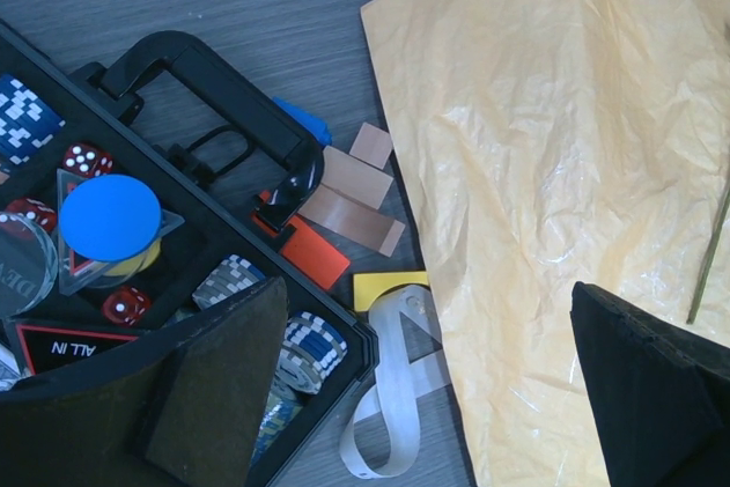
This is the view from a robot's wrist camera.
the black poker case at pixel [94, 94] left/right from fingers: left by 19 cm
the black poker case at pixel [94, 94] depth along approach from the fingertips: 16 cm
